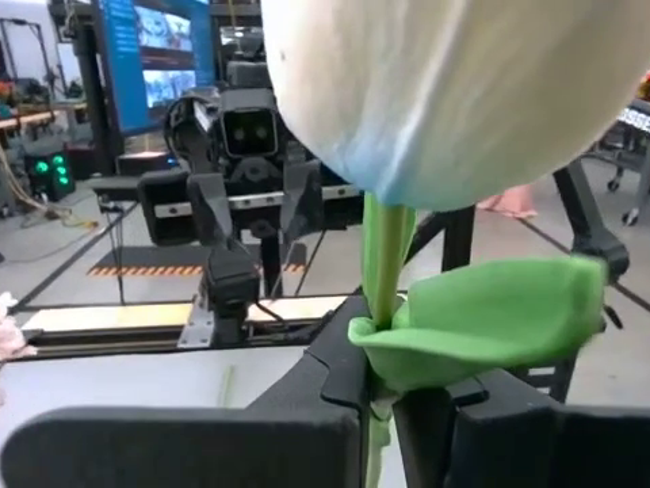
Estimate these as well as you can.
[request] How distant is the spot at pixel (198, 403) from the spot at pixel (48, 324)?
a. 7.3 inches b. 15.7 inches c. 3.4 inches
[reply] b. 15.7 inches
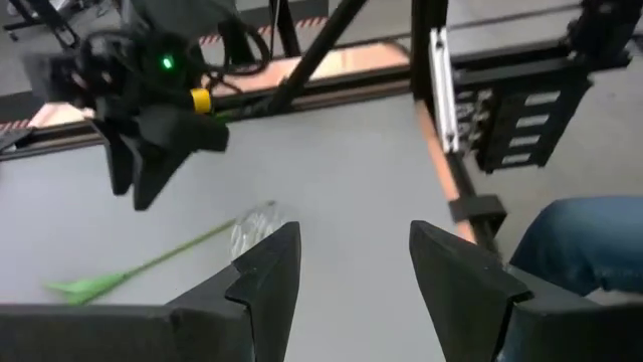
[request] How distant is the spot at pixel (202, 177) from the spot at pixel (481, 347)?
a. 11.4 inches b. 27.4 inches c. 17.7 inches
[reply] c. 17.7 inches
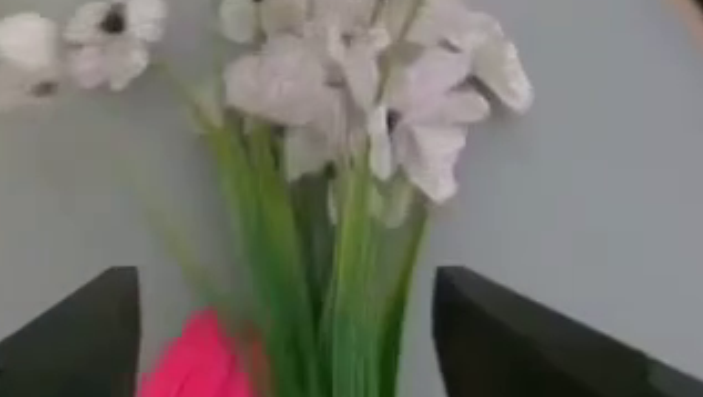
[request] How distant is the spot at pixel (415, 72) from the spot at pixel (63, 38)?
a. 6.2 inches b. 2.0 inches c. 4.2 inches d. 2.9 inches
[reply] c. 4.2 inches
